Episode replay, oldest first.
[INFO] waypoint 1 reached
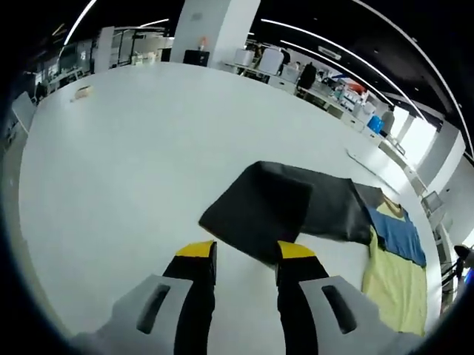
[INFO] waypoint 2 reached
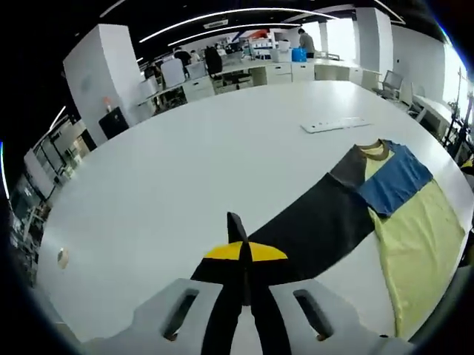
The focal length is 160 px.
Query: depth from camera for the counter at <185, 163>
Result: Around 39.8 cm.
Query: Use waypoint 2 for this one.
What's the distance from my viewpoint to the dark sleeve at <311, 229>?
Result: Around 21.7 cm.
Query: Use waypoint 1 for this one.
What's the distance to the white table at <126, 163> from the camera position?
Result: Around 15.8 cm.
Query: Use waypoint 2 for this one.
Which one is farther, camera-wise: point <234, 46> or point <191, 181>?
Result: Point <234, 46>.
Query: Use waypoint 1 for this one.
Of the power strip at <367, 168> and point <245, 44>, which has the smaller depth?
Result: The power strip at <367, 168>.
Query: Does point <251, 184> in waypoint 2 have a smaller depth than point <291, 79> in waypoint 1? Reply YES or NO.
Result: YES.
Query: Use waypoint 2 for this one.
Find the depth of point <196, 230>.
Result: Around 25.5 cm.
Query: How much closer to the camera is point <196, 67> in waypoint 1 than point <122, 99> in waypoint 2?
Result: 74.1 cm.
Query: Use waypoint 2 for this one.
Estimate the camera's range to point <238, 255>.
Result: Around 8.8 cm.
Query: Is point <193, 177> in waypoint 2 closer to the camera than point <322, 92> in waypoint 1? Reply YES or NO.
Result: YES.
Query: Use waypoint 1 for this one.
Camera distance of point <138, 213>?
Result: Around 12.3 cm.
